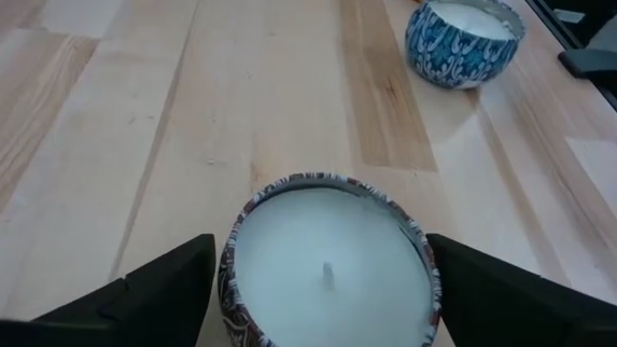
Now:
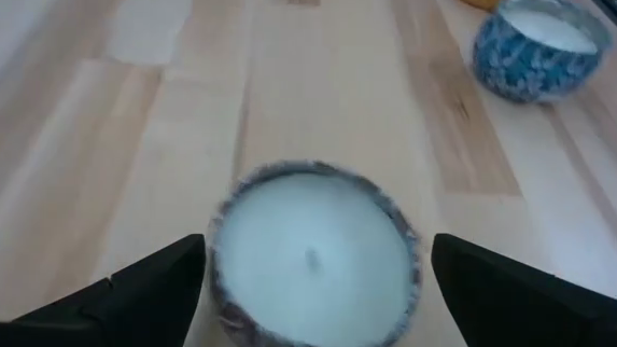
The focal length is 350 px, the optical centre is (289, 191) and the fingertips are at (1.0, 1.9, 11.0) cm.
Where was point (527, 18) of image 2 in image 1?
[455, 10]
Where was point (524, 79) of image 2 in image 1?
[447, 64]
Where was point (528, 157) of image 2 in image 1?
[447, 138]
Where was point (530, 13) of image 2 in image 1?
[459, 6]
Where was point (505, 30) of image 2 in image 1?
[429, 17]
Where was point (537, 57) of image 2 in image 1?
[456, 42]
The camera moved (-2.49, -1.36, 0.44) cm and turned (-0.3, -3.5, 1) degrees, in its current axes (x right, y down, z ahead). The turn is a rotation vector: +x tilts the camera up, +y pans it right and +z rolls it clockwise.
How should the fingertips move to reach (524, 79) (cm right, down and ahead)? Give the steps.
Same point in image 1: (447, 64)
Lens distortion: small
With the camera's turn undone = (447, 64) rotated by (0.3, 3.5, -1) degrees = (471, 55)
Disparity in x = 471 - 524 = -53 px
Pixels from centre = 471 - 289 = 182 px
Depth = (focal length · move right - pixels from centre · move ahead) / disparity = (350 · (-2.49) - 182 · 0.44) / (-53) = (-871.5 - 80.08) / (-53) = -951.58 / (-53) = 18.0 cm
Right of the camera ≈ 12.3 cm
Down from the camera ≈ -5.9 cm
From the fingertips = (right, down, depth) - fingertips = (12.3, -5.9, 18.0) - (1.0, 1.9, 11.0) = (11.3, -7.8, 7.0) cm
Between the fingers? no
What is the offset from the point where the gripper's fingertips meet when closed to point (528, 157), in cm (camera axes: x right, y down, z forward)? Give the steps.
Same point in image 1: (447, 138)
Lens distortion: small
With the camera's turn undone = (447, 138) rotated by (0.3, 3.5, -1) degrees = (473, 131)
Disparity in x = 473 - 528 = -55 px
Pixels from centre = 473 - 289 = 184 px
Depth = (focal length · move right - pixels from centre · move ahead) / disparity = (350 · (-2.49) - 184 · 0.44) / (-55) = (-871.5 - 80.96) / (-55) = -952.46 / (-55) = 17.3 cm
Right of the camera = (x - centre x) · depth / focal length = (528 - 289) · 17.3 / 350 = 11.8 cm
Down from the camera = (y - centre y) · depth / focal length = (157 - 191) · 17.3 / 350 = -1.7 cm
From the fingertips = (right, down, depth) - fingertips = (11.8, -1.7, 17.3) - (1.0, 1.9, 11.0) = (10.8, -3.6, 6.3) cm
Between the fingers? no
